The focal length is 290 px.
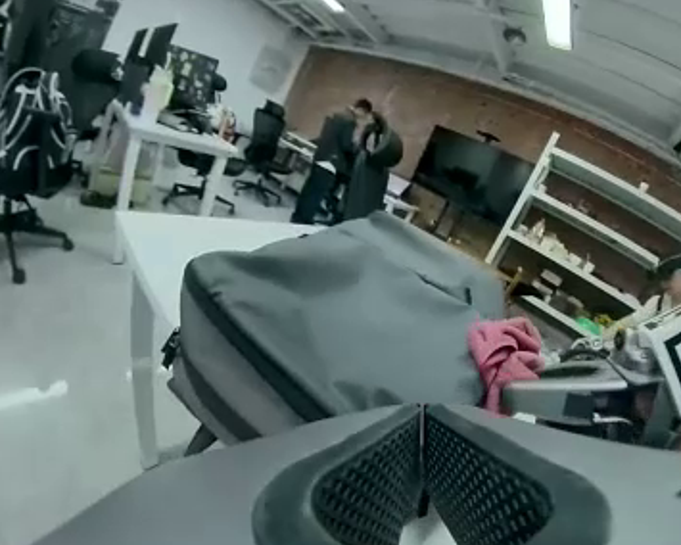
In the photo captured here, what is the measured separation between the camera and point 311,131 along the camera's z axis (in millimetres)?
4598

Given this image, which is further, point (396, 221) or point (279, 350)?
point (396, 221)

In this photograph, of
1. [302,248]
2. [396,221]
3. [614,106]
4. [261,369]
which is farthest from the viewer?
[614,106]

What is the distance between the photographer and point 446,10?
2362 millimetres

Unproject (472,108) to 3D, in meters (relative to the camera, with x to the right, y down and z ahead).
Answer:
(1.532, -2.051, 2.996)

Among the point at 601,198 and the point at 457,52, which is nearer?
the point at 601,198

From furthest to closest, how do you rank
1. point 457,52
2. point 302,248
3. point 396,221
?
point 457,52
point 396,221
point 302,248

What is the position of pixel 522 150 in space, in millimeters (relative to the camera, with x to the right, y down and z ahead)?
(1980, -1401, 2657)

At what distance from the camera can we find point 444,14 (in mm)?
2455

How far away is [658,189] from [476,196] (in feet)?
6.621

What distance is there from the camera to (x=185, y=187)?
2.793m

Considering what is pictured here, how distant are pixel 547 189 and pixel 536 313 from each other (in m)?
1.383

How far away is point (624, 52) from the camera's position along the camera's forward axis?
1247mm

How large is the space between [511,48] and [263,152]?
3232 millimetres

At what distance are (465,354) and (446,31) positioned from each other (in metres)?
4.130

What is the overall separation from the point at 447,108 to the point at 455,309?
3762mm

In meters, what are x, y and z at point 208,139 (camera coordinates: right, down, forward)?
(-0.789, -0.748, 1.596)

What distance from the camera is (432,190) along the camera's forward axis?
116.87 inches

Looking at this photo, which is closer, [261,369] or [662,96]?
[261,369]

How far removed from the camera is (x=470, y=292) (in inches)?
14.54

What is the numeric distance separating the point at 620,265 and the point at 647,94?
1790mm

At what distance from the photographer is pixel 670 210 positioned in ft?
4.446

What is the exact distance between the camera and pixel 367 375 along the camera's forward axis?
22.4 centimetres
